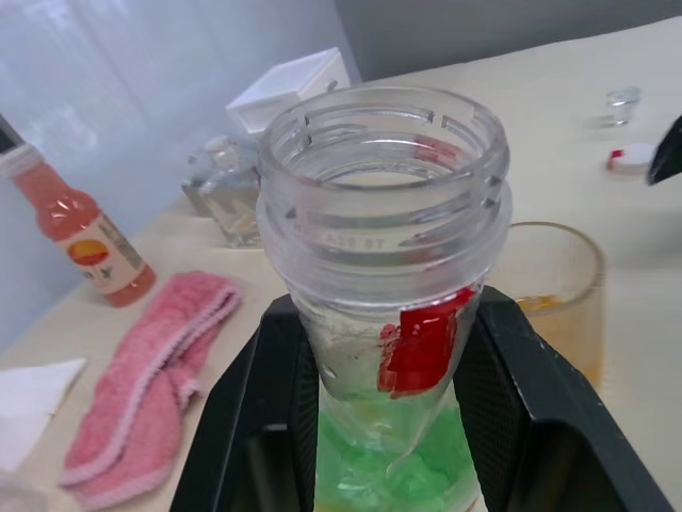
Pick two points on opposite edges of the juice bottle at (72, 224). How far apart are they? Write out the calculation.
Physical size ~ 5.7 cm
Edges: (54, 242), (96, 202)
Size in the image = sqrt((96 - 54)**2 + (242 - 202)**2) = 58 px
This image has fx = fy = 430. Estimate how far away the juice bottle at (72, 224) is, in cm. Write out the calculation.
Depth = focal length * physical size / size in the image = 430 * 5.7 / 58 = 42.3 cm
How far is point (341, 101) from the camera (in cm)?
6.9
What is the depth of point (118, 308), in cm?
50.8
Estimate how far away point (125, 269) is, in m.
0.47
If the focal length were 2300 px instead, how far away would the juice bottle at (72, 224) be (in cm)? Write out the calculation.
Depth = focal length * physical size / size in the image = 2300 * 5.7 / 58 = 226.0 cm
